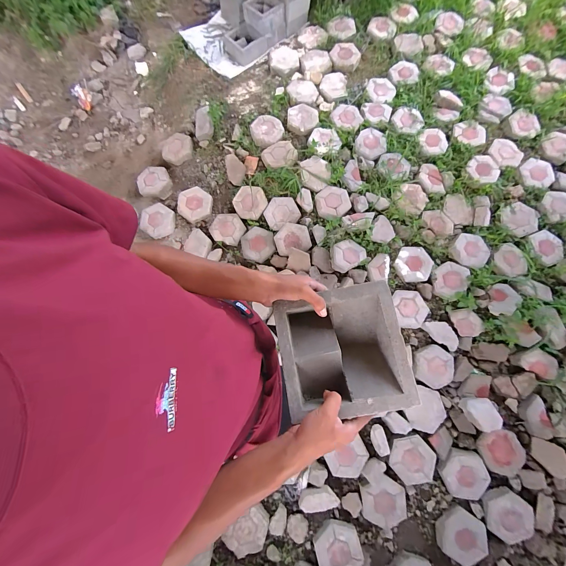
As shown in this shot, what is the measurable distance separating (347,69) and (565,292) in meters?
1.911

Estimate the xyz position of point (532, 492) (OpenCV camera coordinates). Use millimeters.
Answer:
(1141, 957, 1201)

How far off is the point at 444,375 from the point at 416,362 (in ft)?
0.481

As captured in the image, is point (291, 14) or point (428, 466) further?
point (291, 14)

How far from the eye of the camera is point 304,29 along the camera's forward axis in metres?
1.876

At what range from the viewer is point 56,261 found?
0.182 meters

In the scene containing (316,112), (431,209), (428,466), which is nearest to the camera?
(428,466)

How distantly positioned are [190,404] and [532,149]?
238.7 centimetres

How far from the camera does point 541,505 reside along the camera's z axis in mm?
1175

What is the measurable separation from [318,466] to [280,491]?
22.4cm

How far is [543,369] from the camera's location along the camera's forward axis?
1.319m

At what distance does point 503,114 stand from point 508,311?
133.5 centimetres

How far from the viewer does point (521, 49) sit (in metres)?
1.808

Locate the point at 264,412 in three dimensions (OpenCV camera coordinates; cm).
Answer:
(-3.3, 23.5, 47.7)

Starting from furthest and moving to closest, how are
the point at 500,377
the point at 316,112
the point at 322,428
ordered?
the point at 316,112 → the point at 500,377 → the point at 322,428

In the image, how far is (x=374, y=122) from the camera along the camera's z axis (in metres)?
1.713

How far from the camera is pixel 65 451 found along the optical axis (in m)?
0.147

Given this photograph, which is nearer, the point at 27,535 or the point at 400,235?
the point at 27,535

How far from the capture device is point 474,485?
1.205 meters

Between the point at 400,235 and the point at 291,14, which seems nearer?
the point at 400,235

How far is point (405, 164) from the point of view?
5.273 ft

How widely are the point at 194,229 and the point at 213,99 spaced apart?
878 mm

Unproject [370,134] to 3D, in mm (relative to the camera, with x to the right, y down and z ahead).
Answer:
(564, -957, 1692)
